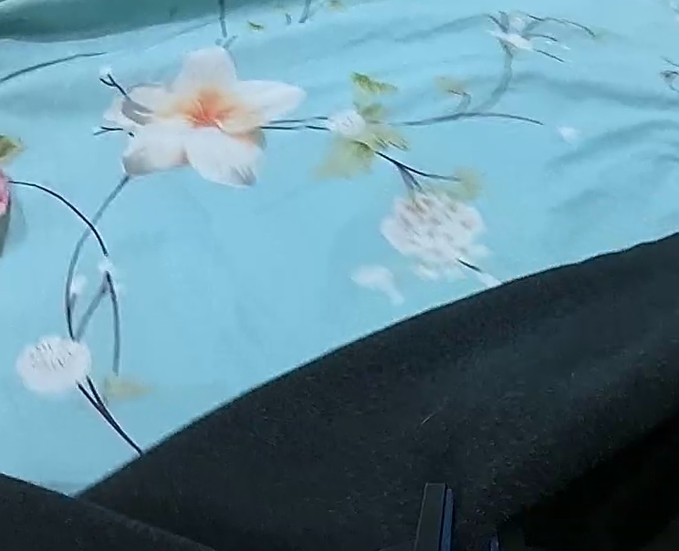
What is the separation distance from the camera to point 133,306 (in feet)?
0.787

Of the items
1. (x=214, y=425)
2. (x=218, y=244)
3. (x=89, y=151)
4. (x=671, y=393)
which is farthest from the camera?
(x=89, y=151)

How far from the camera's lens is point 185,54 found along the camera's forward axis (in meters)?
0.343

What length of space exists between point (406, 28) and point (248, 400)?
29.8 centimetres

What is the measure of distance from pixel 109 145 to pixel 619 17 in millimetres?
407

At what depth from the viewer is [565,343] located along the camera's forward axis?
158 millimetres

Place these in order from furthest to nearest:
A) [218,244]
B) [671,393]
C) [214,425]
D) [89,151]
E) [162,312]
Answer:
[89,151] → [218,244] → [162,312] → [214,425] → [671,393]

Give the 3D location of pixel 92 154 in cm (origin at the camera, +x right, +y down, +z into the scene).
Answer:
(-14.5, -7.3, 30.1)

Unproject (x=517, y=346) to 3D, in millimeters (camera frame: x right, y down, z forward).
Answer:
(54, 21, 164)

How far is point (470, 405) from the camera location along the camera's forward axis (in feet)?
0.502

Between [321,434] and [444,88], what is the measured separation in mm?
241

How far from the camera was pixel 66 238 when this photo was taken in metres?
0.264

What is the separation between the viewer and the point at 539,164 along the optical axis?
289 millimetres

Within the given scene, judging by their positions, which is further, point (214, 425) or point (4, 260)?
point (4, 260)

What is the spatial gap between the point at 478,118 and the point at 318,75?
103mm

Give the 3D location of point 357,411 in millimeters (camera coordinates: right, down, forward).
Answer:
(5, 40, 163)

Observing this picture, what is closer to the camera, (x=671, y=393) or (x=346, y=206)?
(x=671, y=393)

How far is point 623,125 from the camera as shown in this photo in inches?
12.28

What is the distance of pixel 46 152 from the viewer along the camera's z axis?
29.8 centimetres

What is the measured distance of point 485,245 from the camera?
257 mm

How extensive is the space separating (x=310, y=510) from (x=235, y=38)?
12.37 inches

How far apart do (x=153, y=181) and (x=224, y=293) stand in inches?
3.54

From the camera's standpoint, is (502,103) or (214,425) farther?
(502,103)
